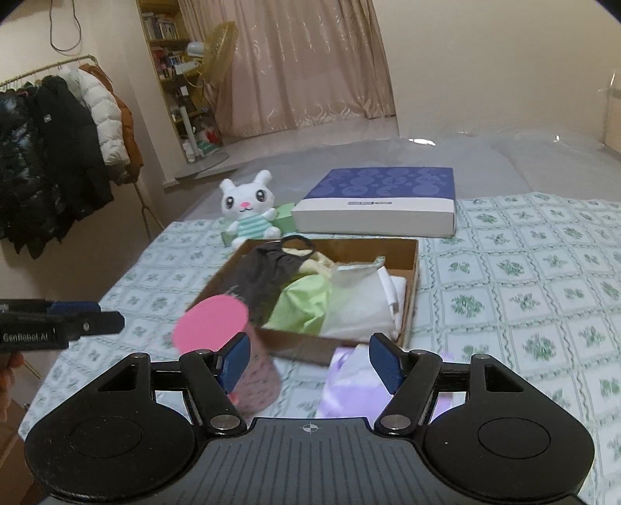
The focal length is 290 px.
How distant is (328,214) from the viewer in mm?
620

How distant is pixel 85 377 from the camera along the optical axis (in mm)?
431

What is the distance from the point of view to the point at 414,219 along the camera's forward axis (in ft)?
1.768

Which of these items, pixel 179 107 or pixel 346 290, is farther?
pixel 179 107

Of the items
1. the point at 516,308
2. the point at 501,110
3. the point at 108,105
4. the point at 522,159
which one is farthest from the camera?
the point at 501,110

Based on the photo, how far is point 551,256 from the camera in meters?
0.397

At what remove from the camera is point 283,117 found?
1.988 m

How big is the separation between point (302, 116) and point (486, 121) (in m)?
1.332

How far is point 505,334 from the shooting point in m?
0.328

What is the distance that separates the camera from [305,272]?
1.500ft

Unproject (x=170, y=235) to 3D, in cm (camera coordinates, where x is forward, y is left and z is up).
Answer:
(84.3, 44.2, 10.2)

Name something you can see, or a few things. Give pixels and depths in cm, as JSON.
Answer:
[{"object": "crumpled lilac cloth", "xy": [356, 381], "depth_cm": 27.2}]

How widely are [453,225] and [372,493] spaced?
21.74 inches

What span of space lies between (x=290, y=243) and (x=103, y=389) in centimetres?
46.7

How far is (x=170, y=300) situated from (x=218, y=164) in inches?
49.94

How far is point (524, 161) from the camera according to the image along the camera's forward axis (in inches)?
29.23

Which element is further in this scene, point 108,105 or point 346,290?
point 108,105

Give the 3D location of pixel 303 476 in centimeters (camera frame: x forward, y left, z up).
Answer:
(4.5, 0.1, -4.0)
